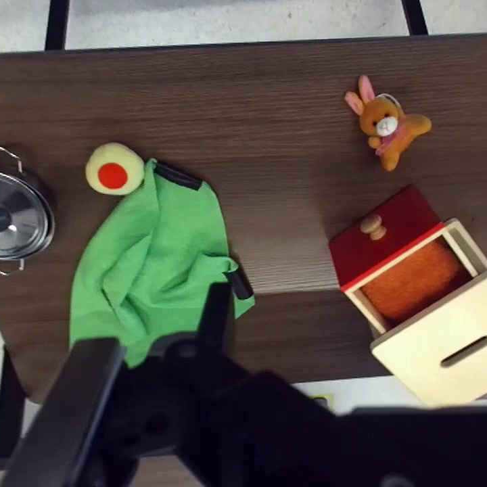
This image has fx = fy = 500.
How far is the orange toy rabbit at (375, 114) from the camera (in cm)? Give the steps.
Actual size: about 7.7 cm
Opposite edges: (350, 91), (409, 146)
Size in the image = sqrt((409 - 350)^2 + (146 - 91)^2) = 81 px
Depth = focal length * actual size / size in the image = 500 * 7.7 / 81 = 47.5 cm
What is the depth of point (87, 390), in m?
0.10
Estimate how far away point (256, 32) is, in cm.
114.6
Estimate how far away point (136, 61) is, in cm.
45.0
